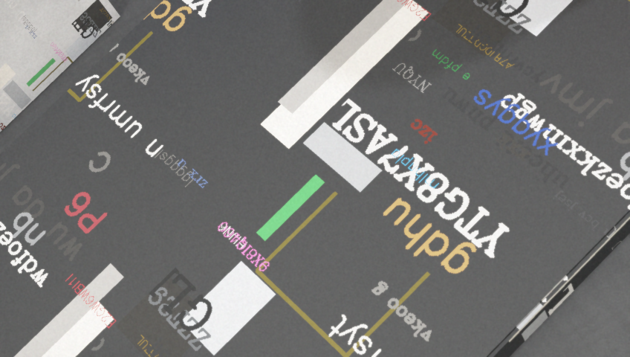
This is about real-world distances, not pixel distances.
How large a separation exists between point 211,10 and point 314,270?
0.101 m

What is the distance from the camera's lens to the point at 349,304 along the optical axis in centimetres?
38.8

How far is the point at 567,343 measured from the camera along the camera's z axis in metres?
0.374

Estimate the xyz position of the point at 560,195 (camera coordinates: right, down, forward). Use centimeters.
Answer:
(6.6, 0.5, 38.4)

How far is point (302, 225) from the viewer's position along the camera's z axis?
1.324 feet

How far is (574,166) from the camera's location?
38.6 cm

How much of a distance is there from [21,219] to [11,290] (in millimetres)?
23

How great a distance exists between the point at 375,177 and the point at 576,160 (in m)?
0.057

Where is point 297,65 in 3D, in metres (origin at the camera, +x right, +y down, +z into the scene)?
(-0.005, -0.034, 0.430)

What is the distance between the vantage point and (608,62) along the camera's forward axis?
0.398m

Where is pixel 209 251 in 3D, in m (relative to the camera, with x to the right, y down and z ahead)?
(-0.031, 0.021, 0.409)

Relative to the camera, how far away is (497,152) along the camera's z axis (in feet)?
1.298

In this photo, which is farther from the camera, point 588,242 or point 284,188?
point 284,188

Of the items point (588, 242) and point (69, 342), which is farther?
point (69, 342)

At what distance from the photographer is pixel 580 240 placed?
37.6cm

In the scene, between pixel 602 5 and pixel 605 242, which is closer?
pixel 605 242

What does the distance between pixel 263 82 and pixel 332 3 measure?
33 mm

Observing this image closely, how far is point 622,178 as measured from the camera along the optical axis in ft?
1.249

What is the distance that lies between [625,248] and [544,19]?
0.073m

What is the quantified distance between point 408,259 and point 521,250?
0.031 m

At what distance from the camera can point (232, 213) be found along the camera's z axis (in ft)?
1.354
